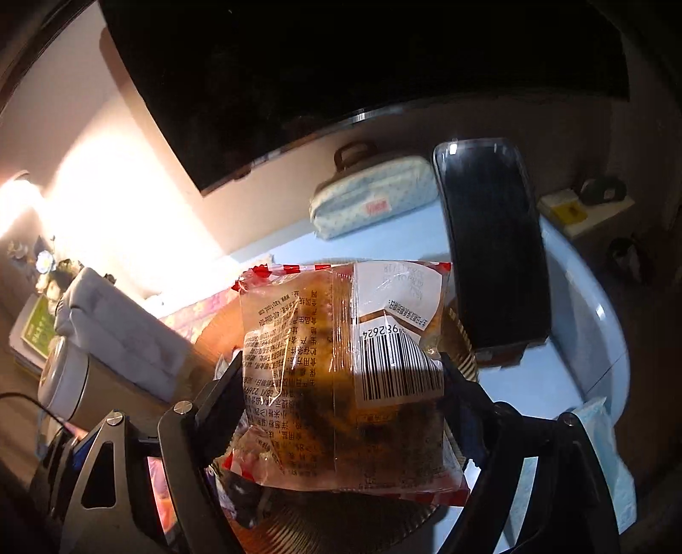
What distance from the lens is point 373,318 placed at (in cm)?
9.2

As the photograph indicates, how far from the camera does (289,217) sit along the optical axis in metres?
0.466

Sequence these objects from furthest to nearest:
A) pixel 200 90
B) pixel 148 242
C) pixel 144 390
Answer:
pixel 148 242, pixel 200 90, pixel 144 390

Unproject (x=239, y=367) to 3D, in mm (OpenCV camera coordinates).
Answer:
(-39, 32, 94)

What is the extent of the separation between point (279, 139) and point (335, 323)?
10.57 inches

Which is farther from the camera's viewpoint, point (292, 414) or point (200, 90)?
point (200, 90)

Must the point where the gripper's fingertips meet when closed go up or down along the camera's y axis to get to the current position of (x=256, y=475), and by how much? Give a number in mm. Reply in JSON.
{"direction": "down", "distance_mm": 36}

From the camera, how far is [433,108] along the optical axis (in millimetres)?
330

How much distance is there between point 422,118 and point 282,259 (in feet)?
1.078

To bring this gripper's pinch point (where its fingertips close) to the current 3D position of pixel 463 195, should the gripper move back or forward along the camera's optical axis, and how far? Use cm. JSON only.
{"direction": "forward", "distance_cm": 4.1}

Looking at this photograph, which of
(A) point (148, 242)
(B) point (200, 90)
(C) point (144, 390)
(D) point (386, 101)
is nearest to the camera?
(C) point (144, 390)

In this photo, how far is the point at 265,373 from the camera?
0.088 meters

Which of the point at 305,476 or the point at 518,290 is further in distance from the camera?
the point at 518,290

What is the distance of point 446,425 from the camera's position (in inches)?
3.18

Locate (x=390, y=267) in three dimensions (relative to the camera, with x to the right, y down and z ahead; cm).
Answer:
(2.1, -0.7, 10.5)

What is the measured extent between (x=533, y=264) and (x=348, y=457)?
0.176m

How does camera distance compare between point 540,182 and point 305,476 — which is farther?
point 540,182

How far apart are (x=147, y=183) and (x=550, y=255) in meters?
0.575

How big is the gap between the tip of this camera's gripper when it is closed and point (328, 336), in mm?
42

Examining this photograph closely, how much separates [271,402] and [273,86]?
303 millimetres

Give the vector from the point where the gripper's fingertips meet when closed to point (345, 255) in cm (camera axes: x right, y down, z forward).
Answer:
(0.8, -7.8, 24.1)

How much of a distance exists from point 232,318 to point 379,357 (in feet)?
0.757

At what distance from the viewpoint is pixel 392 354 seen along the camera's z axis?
0.086 metres

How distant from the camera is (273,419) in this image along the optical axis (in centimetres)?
8.2

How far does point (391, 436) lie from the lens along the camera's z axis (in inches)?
3.02

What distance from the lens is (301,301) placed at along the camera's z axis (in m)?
0.098

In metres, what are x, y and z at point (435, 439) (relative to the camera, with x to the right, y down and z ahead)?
(0.034, 0.054, 0.076)
